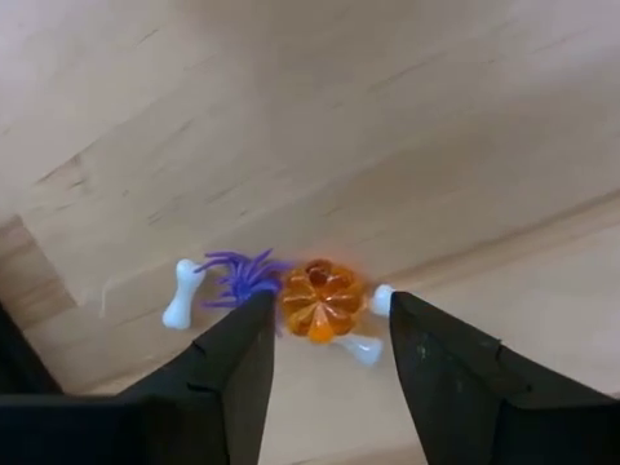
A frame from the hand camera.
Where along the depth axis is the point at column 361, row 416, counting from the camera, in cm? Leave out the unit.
14.4
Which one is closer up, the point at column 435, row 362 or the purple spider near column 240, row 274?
point at column 435, row 362
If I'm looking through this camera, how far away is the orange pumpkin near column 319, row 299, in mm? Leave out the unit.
118
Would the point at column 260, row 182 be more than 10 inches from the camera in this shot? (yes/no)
no
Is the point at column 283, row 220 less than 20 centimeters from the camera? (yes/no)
yes
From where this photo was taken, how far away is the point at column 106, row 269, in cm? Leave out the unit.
14.7
